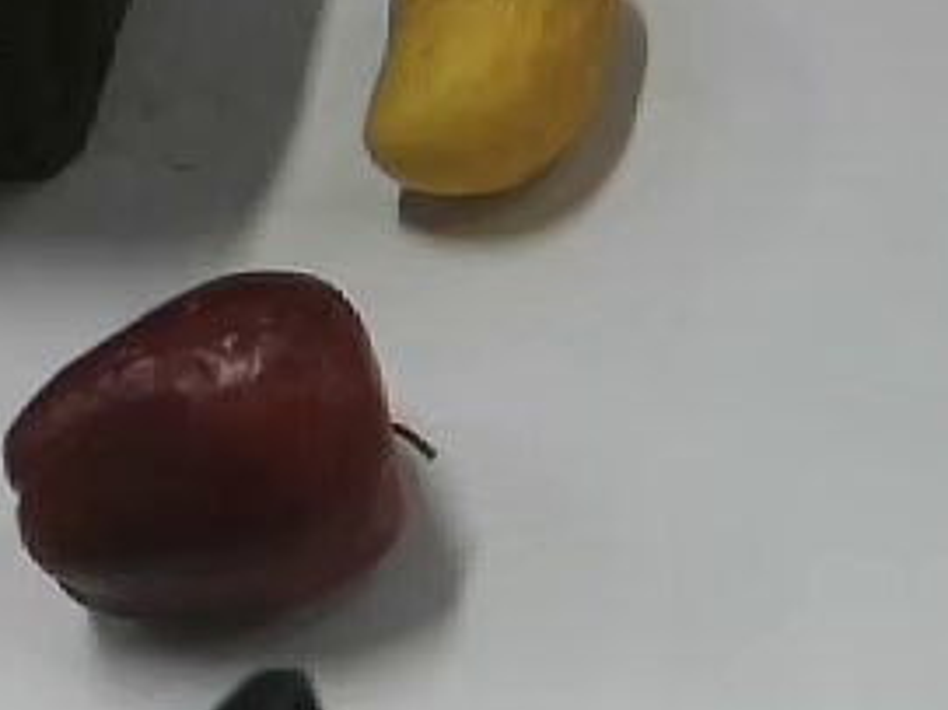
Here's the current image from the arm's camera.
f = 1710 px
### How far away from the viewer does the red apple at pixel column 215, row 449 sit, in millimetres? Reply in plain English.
The distance from the camera to the red apple at pixel column 215, row 449 is 338 mm.

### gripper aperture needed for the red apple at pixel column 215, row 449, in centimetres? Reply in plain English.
Edge to edge, the red apple at pixel column 215, row 449 spans 7.8 cm.

